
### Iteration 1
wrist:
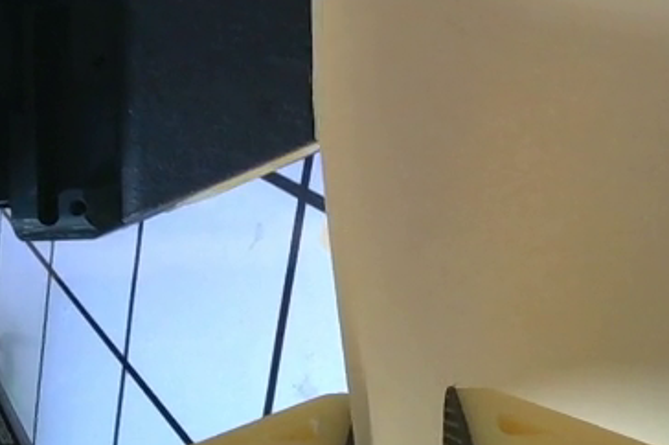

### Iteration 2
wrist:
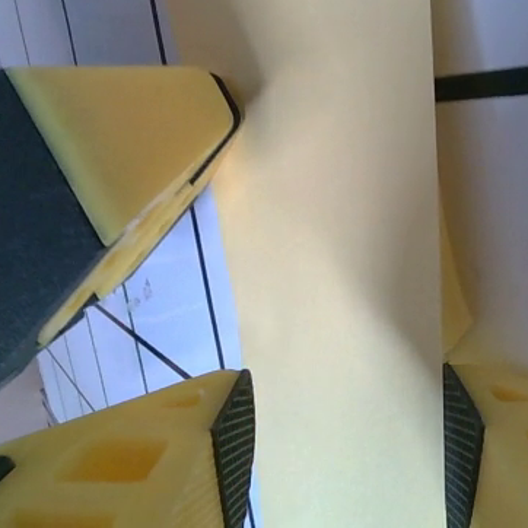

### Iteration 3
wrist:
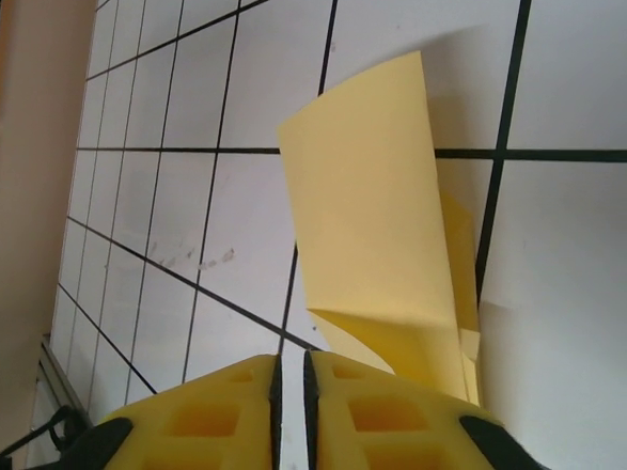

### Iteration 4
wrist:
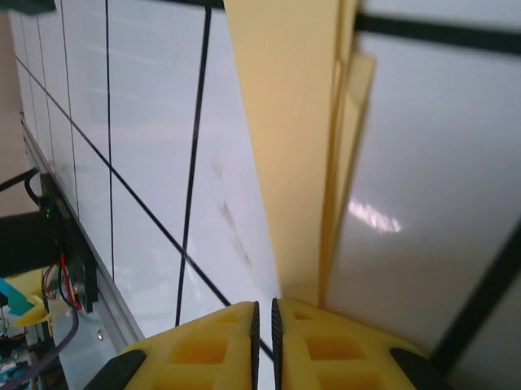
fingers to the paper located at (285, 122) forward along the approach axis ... 0.012 meters
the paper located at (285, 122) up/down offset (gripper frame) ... Up: 0.054 meters
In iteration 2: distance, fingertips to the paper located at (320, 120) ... 0.054 meters
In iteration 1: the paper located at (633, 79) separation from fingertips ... 0.066 meters
